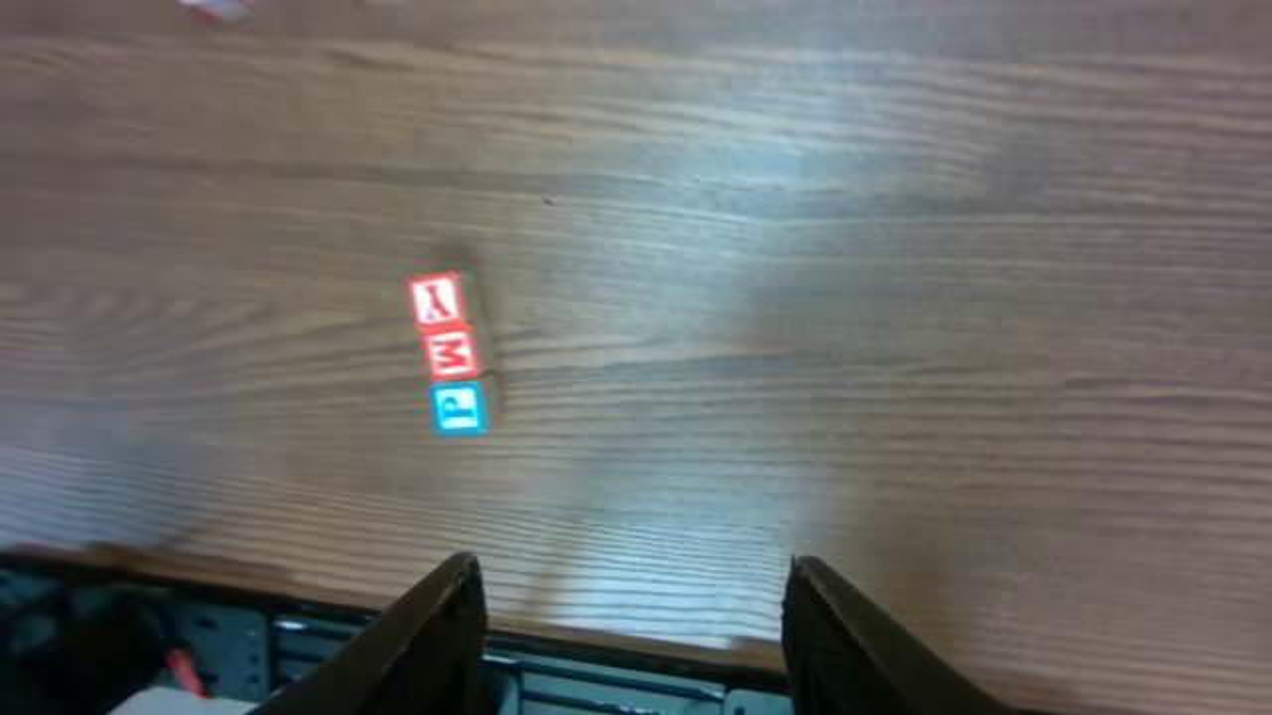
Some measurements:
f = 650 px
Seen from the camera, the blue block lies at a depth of 37.7 cm.
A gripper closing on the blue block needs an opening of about 3.2 cm.
